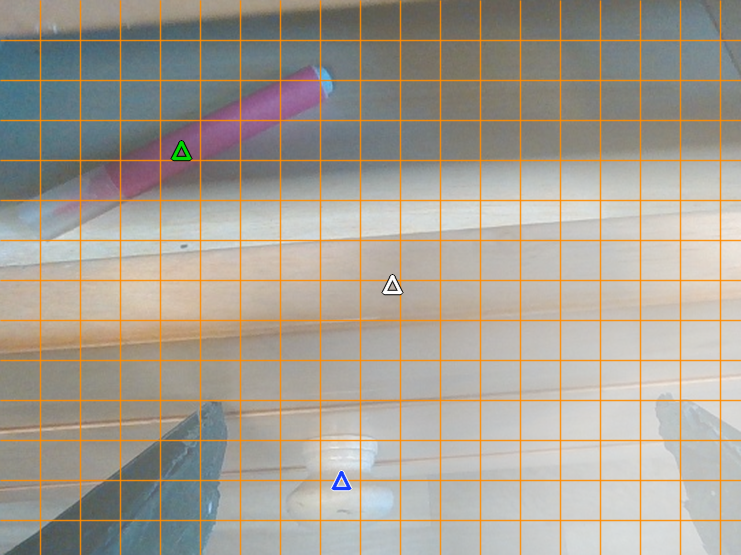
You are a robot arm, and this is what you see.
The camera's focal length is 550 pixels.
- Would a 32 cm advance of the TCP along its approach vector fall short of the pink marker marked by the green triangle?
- No.
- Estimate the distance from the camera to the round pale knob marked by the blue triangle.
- Approximately 11.5 cm.
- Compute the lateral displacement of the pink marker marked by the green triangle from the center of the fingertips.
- 8.8 cm left.
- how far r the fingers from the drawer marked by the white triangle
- Approximately 3.5 cm.
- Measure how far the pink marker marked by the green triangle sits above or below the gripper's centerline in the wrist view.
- 1.3 cm up.
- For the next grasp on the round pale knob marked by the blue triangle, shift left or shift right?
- Left.
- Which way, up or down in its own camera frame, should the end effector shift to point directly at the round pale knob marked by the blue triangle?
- Down.
